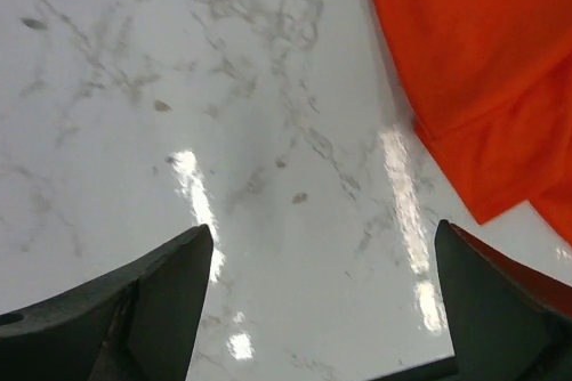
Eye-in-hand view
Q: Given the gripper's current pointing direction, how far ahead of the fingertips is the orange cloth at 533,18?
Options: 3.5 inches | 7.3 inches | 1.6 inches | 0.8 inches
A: 7.3 inches
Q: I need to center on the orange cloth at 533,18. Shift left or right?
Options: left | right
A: right
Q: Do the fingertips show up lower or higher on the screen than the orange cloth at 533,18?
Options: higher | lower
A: lower
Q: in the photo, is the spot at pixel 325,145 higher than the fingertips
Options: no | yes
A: yes
